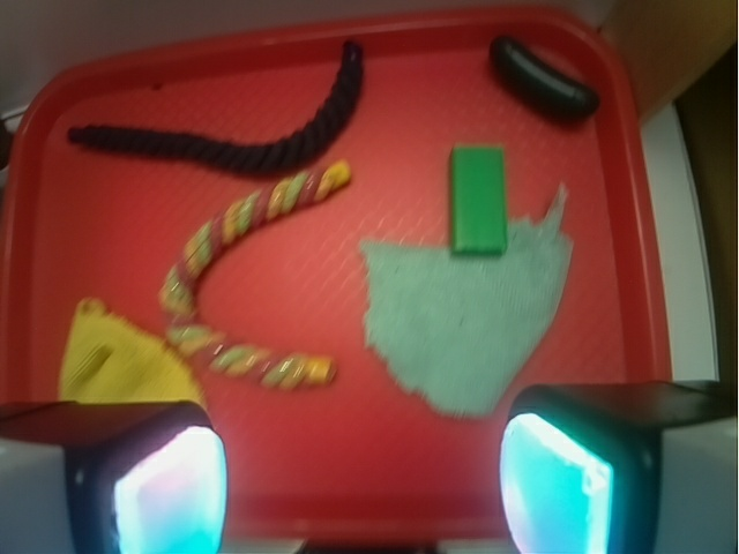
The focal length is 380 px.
the spot at pixel (107, 315) depth (millimetres) ... 241
the spot at pixel (489, 510) or the spot at pixel (383, 83) farther away ... spot at pixel (383, 83)
the spot at pixel (140, 260) depth from viewpoint (millimetres) ... 248
distance camera to the spot at pixel (580, 151) (millimetres) ... 223
sensor-to-spot at pixel (289, 158) distance (millimetres) ... 232
depth to the spot at pixel (642, 261) (millimetres) ... 198
